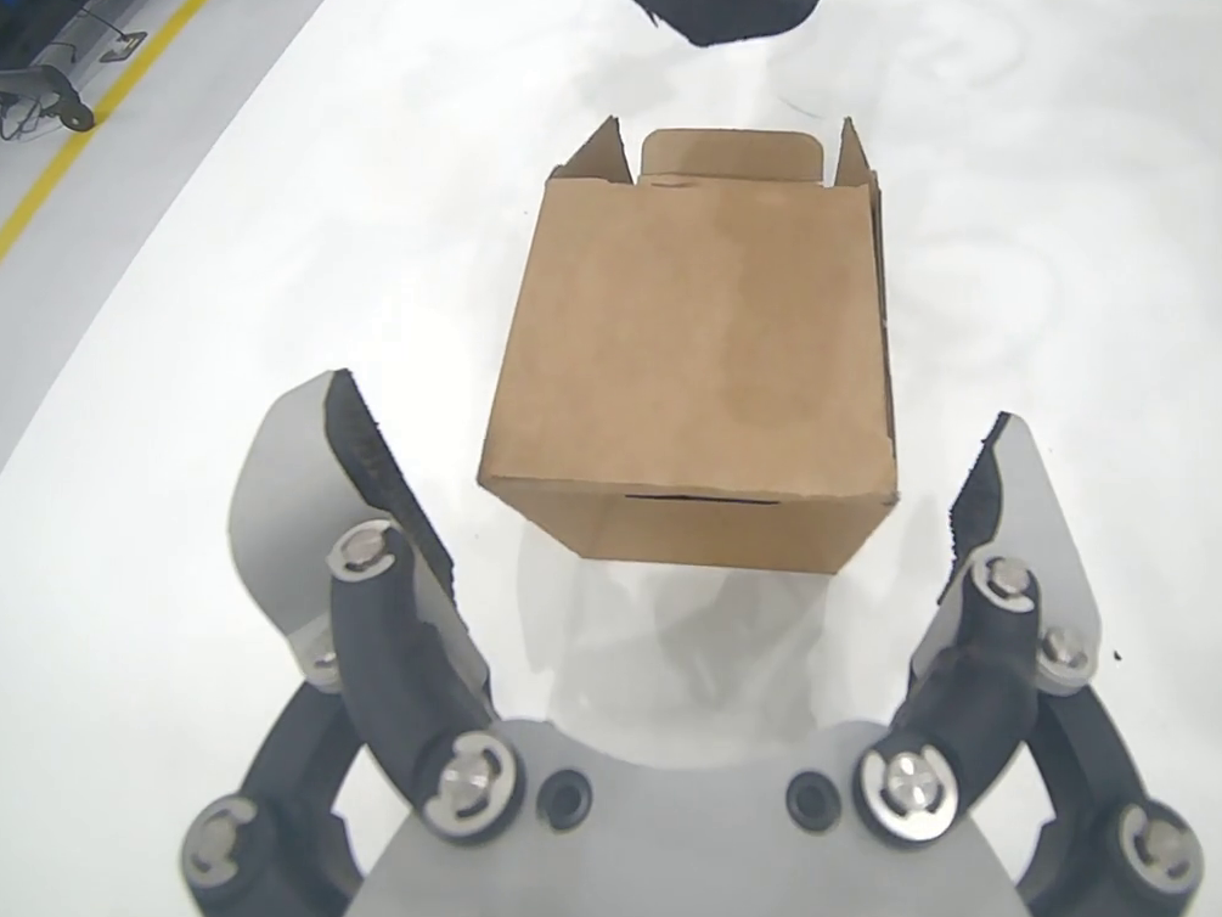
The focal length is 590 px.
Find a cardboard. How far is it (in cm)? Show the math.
Pixel: (691, 400)
Opposite edges: (507, 343), (887, 347)
Size in pixels = sqrt((887 - 507)**2 + (347 - 343)**2) = 380 px
True size ~ 7.8 cm
Depth = focal length * true size / size in pixels = 590 * 7.8 / 380 = 12.1 cm
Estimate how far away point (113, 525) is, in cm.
19.7
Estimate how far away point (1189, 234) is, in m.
0.225
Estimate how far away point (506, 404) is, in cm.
11.6
